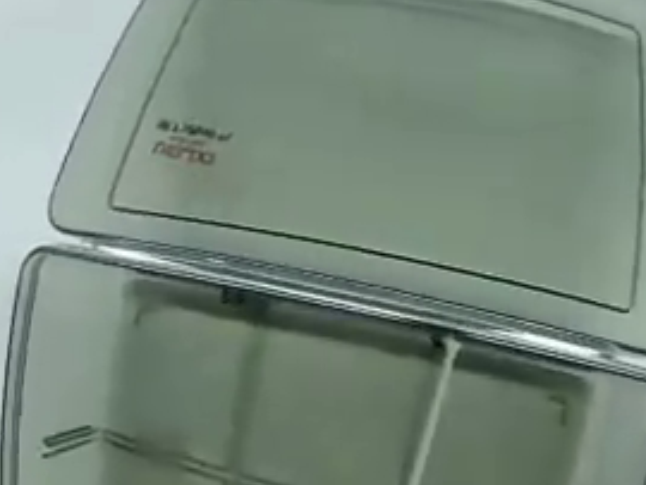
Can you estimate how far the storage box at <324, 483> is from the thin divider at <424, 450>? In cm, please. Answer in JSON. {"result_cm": 3.2}
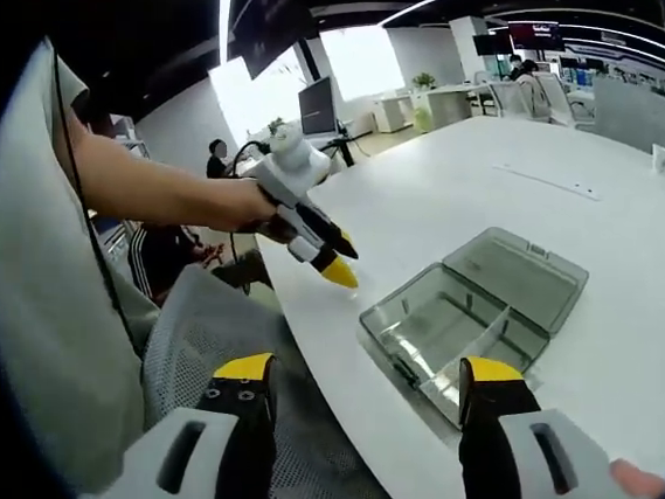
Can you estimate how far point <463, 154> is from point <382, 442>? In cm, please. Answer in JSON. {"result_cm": 72.4}
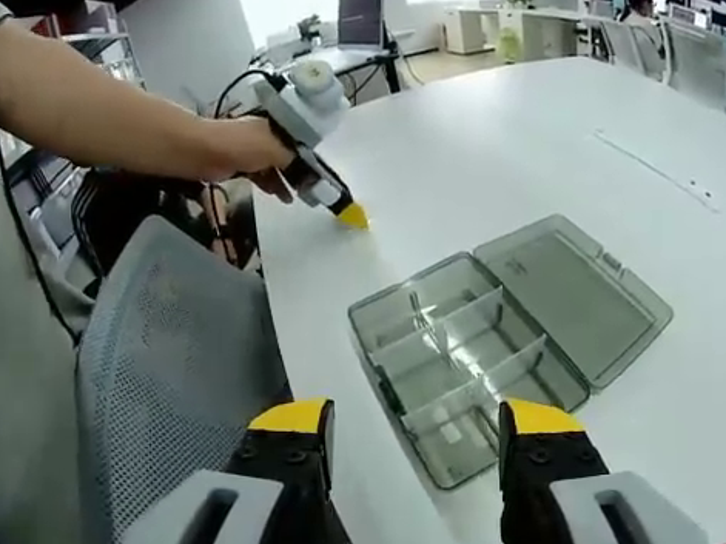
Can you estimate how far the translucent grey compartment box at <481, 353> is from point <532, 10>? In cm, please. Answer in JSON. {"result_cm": 444.4}
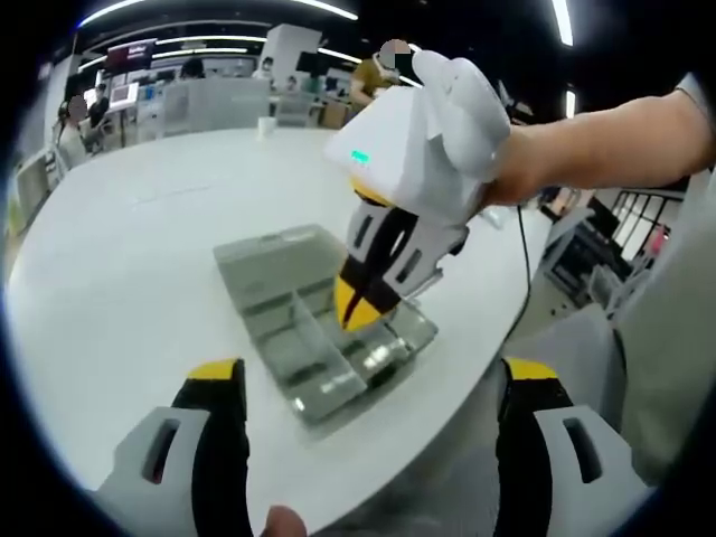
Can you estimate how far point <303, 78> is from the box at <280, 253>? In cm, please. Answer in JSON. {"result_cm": 420.8}
